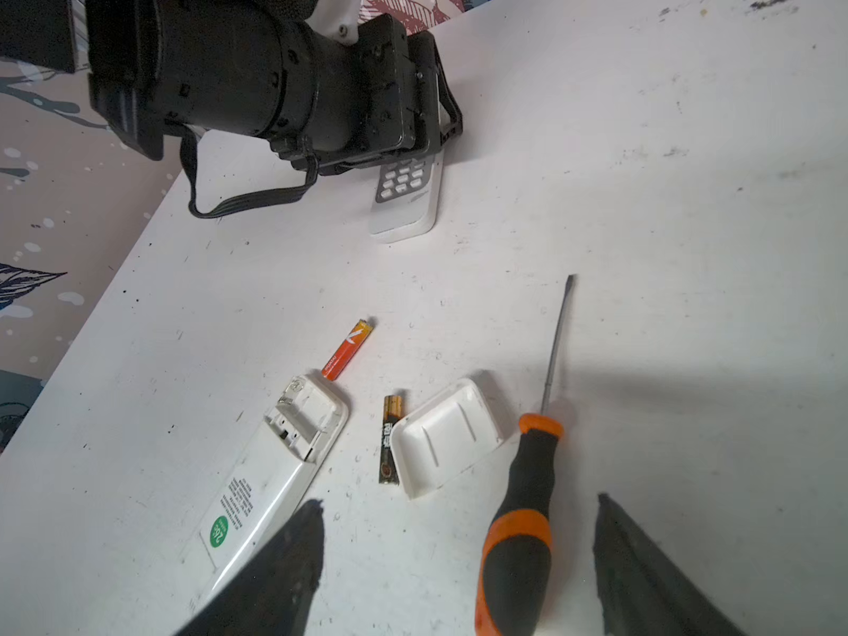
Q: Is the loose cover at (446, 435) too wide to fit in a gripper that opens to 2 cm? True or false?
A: true
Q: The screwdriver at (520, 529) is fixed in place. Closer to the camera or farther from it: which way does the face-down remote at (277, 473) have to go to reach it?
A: closer
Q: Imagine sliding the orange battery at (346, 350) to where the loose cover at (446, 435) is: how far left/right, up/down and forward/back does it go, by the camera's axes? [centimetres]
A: right 6.8, down 3.6, back 5.2
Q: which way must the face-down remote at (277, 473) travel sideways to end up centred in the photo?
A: right
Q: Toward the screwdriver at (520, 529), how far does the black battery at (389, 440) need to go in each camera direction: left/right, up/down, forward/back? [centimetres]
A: right 6.0, down 1.3, back 5.5
